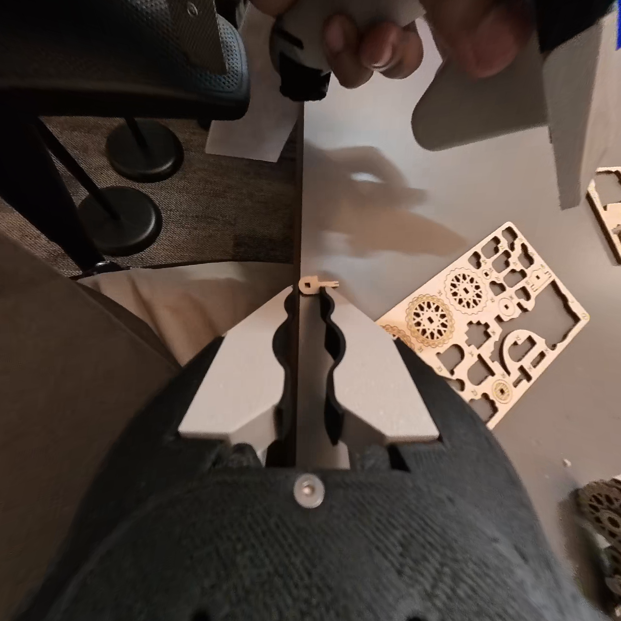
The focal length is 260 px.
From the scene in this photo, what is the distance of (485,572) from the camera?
0.041 m

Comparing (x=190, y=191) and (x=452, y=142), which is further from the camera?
(x=190, y=191)

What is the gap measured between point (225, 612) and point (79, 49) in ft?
0.676

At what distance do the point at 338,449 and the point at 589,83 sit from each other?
0.552 ft

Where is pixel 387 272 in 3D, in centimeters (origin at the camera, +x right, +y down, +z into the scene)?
(5.0, -2.5, 16.9)

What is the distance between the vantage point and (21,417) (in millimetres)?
112

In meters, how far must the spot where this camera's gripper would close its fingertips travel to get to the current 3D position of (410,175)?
0.121

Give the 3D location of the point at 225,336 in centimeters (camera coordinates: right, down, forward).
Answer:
(-3.1, 1.0, 9.5)

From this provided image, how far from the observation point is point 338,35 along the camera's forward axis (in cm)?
11.4

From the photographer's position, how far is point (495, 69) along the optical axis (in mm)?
88

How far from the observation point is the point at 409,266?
0.174 meters

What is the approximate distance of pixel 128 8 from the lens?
0.132 meters

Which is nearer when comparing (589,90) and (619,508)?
(589,90)

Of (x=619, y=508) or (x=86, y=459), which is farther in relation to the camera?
(x=619, y=508)

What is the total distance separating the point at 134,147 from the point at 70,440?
1.113 metres

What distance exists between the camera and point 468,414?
6.9 centimetres

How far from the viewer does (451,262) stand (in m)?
0.181

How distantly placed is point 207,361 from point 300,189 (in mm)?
135

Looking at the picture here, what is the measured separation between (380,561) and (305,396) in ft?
0.328

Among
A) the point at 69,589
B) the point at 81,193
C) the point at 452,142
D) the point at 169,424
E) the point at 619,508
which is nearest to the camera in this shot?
the point at 69,589

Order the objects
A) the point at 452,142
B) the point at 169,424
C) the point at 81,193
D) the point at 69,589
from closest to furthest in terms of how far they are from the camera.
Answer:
1. the point at 69,589
2. the point at 169,424
3. the point at 452,142
4. the point at 81,193

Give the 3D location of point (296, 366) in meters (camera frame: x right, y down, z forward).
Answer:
(-0.008, 0.031, 0.146)

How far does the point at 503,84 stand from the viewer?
0.310 ft

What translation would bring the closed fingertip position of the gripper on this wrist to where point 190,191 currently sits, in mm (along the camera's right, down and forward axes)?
(-431, -410, 779)

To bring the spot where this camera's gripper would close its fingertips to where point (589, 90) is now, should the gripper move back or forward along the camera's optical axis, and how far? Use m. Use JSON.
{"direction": "back", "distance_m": 0.073}

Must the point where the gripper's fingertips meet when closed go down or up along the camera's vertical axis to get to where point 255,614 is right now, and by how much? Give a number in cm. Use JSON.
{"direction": "down", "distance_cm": 5.7}
